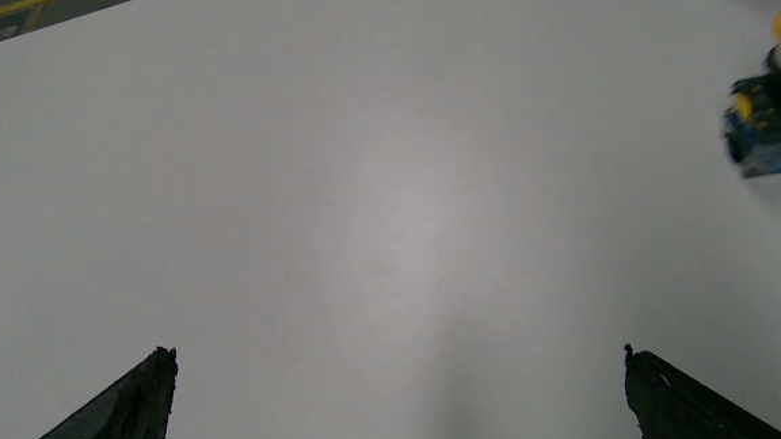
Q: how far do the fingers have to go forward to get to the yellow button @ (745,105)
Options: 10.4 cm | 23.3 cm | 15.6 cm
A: 15.6 cm
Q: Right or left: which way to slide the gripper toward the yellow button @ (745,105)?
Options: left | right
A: right
